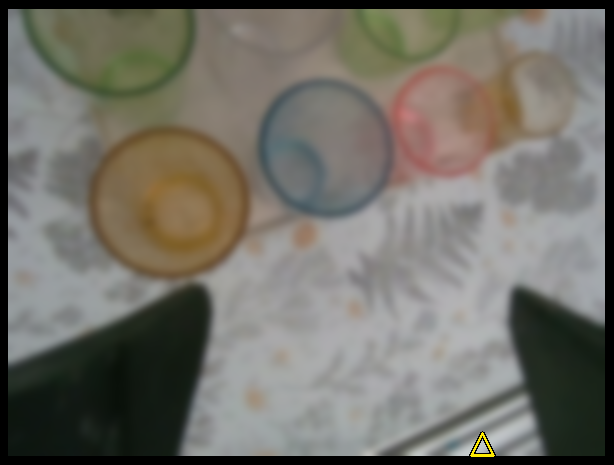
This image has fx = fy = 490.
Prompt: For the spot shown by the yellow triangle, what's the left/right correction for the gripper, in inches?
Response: 5.0 in right

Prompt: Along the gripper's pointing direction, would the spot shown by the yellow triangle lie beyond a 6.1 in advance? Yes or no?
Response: No

